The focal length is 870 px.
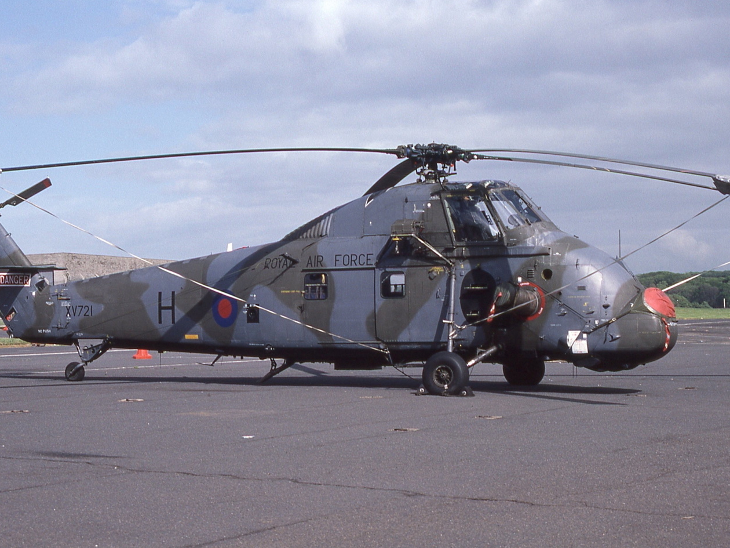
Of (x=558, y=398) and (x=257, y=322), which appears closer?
(x=558, y=398)

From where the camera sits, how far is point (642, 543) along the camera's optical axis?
6.01 m

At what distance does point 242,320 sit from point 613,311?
804 cm

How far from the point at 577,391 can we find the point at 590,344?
1377mm

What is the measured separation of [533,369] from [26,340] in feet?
40.5

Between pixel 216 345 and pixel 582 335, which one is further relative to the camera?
pixel 216 345

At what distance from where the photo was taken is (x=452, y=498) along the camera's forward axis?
7.48m

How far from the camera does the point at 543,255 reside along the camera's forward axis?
1676 cm

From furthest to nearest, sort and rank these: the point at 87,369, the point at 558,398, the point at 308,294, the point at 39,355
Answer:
1. the point at 39,355
2. the point at 87,369
3. the point at 308,294
4. the point at 558,398

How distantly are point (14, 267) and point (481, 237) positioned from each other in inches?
463

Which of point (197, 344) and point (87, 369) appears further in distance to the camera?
point (87, 369)

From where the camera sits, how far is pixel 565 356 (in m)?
16.5

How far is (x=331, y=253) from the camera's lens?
1868 centimetres

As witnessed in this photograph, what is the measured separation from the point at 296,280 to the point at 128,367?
10.3 m

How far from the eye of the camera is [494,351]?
16955 mm

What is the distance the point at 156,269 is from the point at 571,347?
9.92 metres

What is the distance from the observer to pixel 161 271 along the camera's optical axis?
20555mm

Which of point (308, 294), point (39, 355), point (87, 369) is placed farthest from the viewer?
point (39, 355)

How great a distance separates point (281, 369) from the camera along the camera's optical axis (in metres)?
19.7

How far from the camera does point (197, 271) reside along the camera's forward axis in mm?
20190

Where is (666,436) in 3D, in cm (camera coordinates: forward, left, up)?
(1088, -374, -202)

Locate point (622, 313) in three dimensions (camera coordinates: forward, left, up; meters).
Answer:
(16.07, -4.73, -0.72)

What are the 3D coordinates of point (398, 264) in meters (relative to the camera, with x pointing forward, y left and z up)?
(17.93, -0.70, 0.20)
